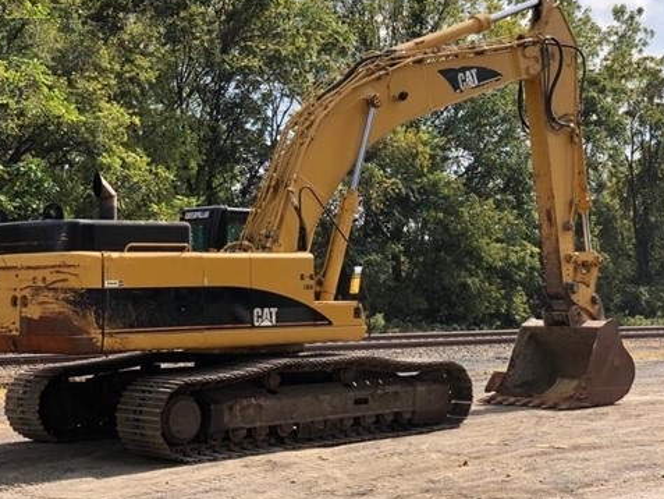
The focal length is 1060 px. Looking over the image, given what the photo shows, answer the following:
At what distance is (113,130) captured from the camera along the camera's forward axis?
26.2m

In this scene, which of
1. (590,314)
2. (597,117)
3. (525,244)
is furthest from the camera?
(597,117)

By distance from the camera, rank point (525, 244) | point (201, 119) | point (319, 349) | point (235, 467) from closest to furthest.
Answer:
point (235, 467) < point (319, 349) < point (201, 119) < point (525, 244)

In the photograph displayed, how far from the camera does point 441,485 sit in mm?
8252

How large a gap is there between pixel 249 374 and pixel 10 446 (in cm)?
264

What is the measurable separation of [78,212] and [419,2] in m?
17.9

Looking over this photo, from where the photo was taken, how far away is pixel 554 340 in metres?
13.3

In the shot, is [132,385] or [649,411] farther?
[649,411]

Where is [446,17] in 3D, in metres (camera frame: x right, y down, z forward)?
(4.23, -8.59, 39.14)

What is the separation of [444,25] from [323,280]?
29.6 metres

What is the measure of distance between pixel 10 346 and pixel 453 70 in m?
6.08

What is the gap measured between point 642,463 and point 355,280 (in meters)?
3.44

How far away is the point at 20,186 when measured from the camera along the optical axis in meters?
24.3

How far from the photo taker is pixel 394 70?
11.8m

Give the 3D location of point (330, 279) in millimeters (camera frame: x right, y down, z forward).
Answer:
(-14, 304, 10823)

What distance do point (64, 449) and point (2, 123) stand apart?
16711 mm

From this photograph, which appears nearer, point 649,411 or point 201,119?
point 649,411

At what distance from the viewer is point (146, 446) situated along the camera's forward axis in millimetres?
9353

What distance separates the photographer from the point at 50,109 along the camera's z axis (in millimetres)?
25067

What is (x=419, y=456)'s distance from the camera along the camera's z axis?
9567 millimetres

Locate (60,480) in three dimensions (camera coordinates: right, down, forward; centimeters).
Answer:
(-220, 187, 871)

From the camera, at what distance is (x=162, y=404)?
9186 mm

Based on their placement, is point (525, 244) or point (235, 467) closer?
point (235, 467)
